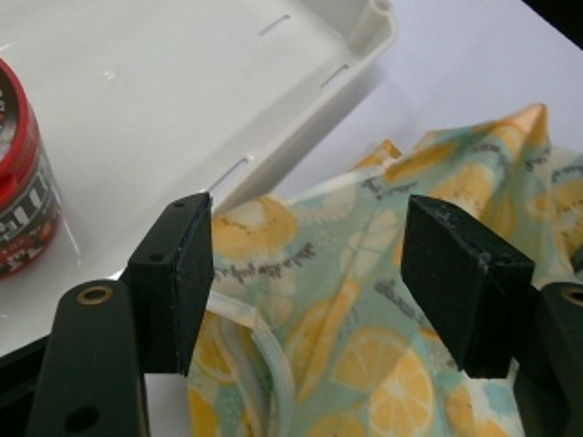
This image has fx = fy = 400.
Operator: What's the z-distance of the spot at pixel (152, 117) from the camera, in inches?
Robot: 9 inches from the camera.
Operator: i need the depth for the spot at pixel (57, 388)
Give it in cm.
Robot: It's about 5 centimeters away.
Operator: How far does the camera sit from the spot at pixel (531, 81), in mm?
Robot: It's about 356 millimeters away.
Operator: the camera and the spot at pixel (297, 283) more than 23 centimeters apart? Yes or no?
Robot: No.
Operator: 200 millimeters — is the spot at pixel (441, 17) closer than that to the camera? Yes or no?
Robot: No.
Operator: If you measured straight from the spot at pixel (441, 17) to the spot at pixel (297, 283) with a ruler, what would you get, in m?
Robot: Roughly 0.30 meters.
